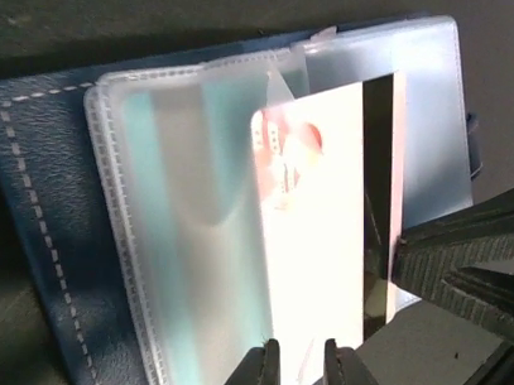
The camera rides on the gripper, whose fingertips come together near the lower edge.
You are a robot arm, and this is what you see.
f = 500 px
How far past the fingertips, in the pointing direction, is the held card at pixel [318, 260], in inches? 1.7 in
